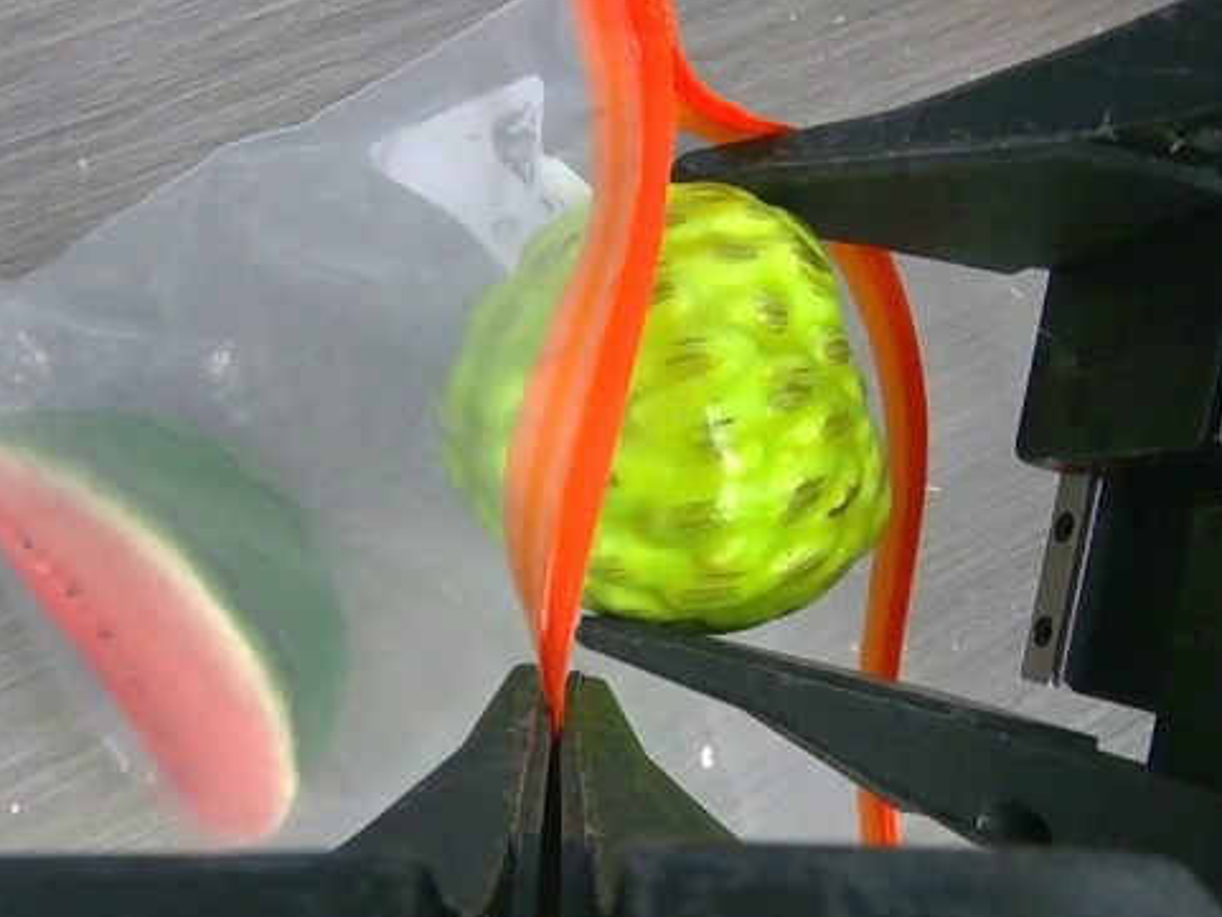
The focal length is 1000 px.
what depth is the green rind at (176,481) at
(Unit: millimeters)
353 millimeters
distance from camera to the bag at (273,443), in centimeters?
36.1 centimeters
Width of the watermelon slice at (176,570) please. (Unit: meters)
0.089 meters
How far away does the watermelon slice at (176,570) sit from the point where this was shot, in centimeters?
35.0 centimeters
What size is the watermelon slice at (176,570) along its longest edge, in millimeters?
151 millimeters
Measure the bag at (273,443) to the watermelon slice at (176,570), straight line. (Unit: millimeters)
56 millimeters
